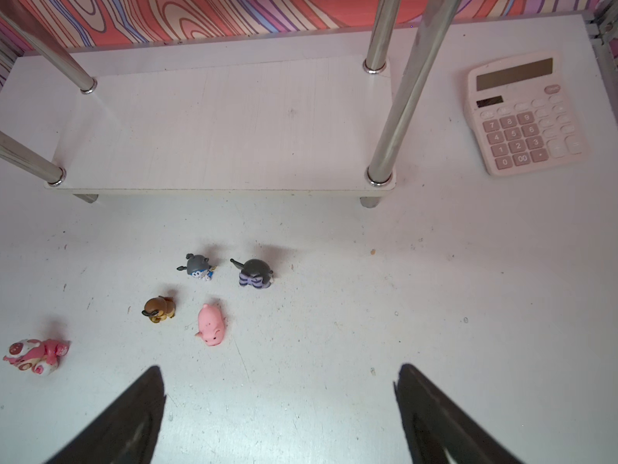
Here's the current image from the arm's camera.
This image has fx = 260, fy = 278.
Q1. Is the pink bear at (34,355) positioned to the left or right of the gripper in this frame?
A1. left

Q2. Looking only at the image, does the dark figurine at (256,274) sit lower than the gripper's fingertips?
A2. no

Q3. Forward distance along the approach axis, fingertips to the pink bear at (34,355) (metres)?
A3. 0.172

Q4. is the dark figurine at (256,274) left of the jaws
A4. yes

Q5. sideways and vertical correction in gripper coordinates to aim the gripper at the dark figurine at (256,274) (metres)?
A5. left 0.029, then down 0.098

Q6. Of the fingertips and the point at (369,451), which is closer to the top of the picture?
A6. the fingertips

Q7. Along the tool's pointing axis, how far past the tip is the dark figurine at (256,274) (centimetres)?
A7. 20.0

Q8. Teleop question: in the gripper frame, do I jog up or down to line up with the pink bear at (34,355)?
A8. down

